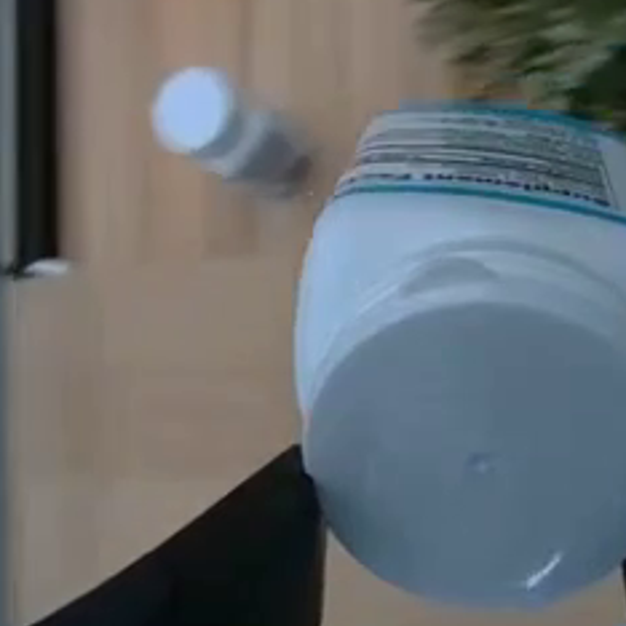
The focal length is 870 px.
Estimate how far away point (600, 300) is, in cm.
9.4
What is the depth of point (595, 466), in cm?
9.2
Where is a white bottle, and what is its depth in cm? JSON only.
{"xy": [496, 290], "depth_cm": 9.1}
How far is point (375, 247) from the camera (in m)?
0.11
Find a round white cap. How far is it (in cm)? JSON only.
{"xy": [193, 111], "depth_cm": 40.0}
